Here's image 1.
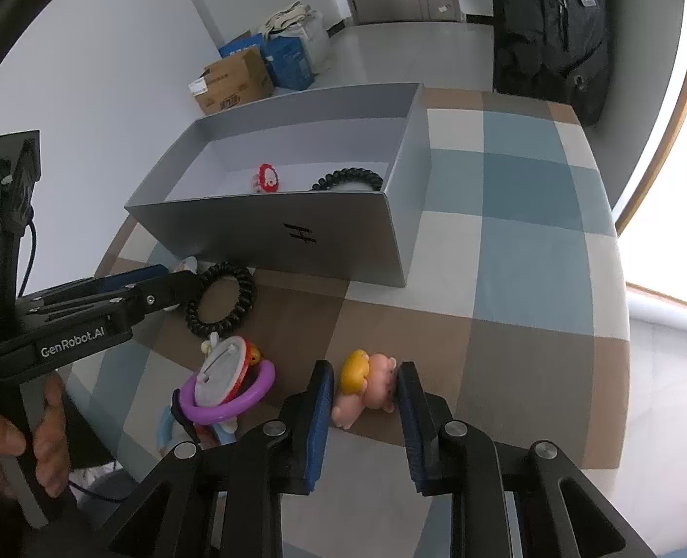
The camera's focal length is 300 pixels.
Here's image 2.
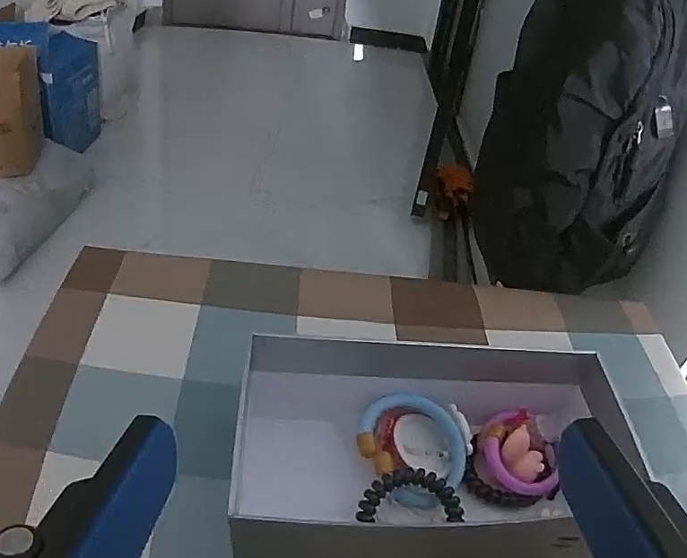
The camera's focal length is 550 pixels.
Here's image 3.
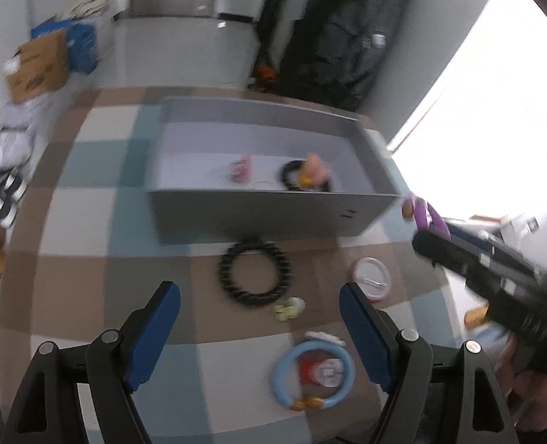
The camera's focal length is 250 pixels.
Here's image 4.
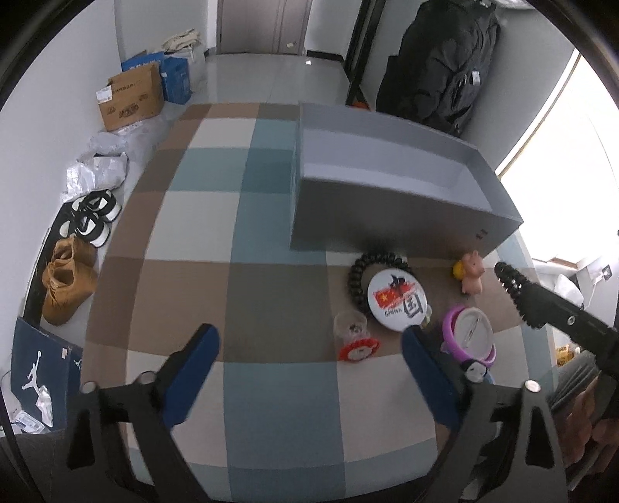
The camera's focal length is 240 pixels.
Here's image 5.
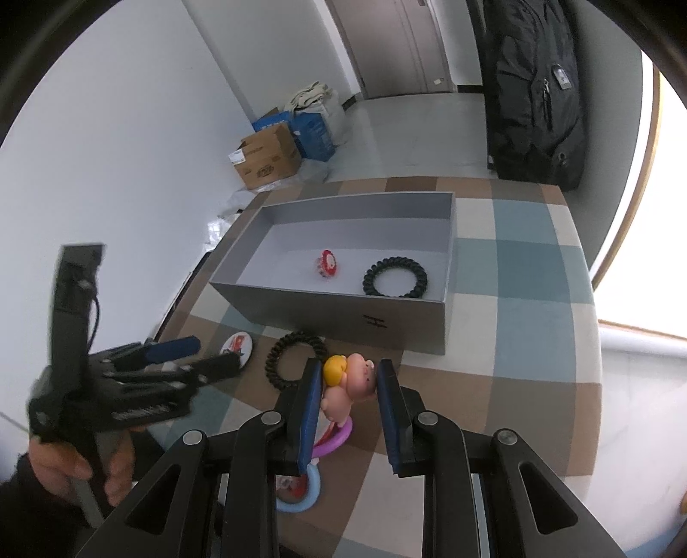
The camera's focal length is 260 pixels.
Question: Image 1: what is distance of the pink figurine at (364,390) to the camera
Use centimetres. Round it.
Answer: Close to 11 cm.

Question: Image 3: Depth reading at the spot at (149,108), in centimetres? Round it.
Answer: Close to 23 cm.

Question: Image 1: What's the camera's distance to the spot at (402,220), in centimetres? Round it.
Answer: Somewhere near 12 cm.

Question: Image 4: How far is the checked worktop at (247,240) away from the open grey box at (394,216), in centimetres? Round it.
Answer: My estimate is 9 cm.

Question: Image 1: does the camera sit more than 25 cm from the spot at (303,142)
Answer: No.

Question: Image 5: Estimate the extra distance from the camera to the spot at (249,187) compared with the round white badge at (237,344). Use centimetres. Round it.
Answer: It's 89 cm deeper.

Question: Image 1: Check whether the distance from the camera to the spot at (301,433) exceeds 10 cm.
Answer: No.

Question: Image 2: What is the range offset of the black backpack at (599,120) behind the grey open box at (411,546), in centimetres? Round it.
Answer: The black backpack at (599,120) sits 28 cm further back.

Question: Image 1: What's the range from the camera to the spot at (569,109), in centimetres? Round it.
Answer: About 18 cm from the camera.

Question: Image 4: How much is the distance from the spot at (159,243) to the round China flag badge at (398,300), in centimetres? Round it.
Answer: The distance is about 16 cm.

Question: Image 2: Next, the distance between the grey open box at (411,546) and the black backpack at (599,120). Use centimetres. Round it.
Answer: About 43 cm apart.

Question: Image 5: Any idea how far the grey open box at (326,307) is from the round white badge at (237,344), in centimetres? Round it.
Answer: The distance is about 11 cm.

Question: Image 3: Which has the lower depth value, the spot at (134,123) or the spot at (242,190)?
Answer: The closer one is the spot at (242,190).

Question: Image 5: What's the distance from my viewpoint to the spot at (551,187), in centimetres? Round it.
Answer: The depth is 22 cm.

